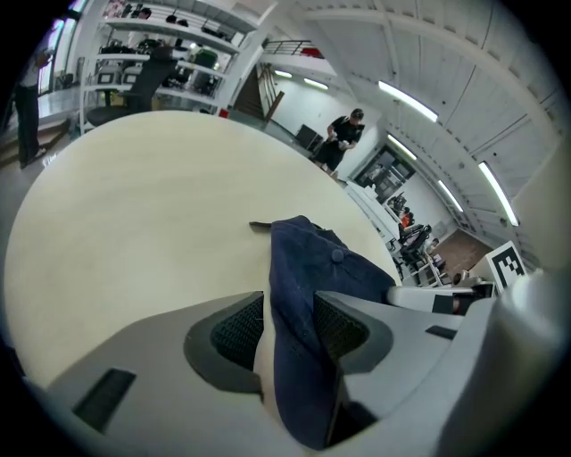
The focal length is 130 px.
Looking from the camera, how much further away is the spot at <385, 131> than the spot at <209, 261>?
[1] 607 centimetres [2] 355 centimetres
Answer:
[2]
Which is nearest the camera out of the spot at <408, 195> and the spot at <297, 178>?
[1] the spot at <408, 195> [2] the spot at <297, 178>
Answer:
[2]
Looking at this photo, what's the depth of the spot at <312, 203>?
[1] 34 centimetres [2] 19 centimetres
Answer:
[1]
Depth of the spot at <275, 209> from the viewer?
[1] 12 centimetres [2] 47 centimetres [3] 23 centimetres
Answer:
[3]
Taking 500 centimetres as the threshold, is the spot at <405, 223> beyond it from the camera?
[1] No [2] Yes
Answer:
[1]
Let me check the distance from the spot at <275, 209> to the spot at <312, 203>.
[1] 14 centimetres [2] 29 centimetres
Answer:
[1]
